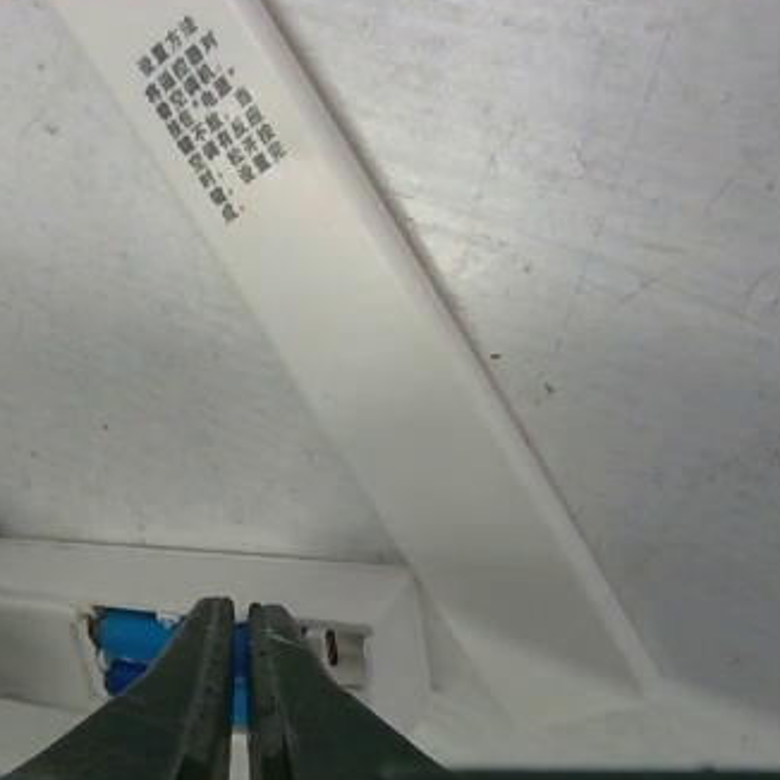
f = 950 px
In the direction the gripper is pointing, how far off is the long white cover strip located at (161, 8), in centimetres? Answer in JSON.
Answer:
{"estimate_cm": 6.0}
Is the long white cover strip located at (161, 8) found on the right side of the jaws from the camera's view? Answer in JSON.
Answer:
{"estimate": false}
